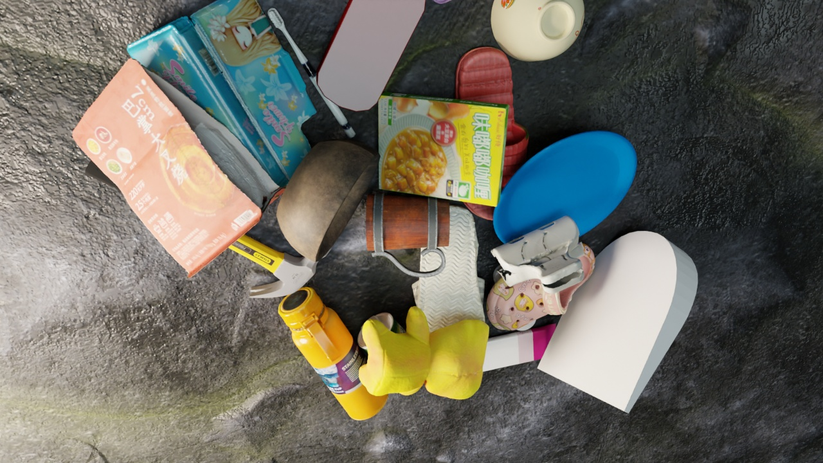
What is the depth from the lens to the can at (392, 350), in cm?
93.1
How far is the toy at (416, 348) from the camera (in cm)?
85.7
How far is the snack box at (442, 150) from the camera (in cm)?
77.3
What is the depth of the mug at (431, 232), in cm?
81.7
